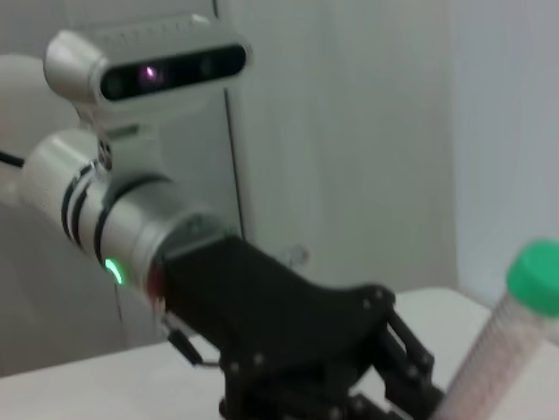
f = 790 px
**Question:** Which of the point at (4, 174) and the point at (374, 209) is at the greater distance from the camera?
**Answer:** The point at (374, 209)

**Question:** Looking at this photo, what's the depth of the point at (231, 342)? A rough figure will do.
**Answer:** 0.3 metres

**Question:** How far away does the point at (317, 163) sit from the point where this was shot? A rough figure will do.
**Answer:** 1.8 metres

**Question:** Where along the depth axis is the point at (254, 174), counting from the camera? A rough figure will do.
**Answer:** 2.3 metres

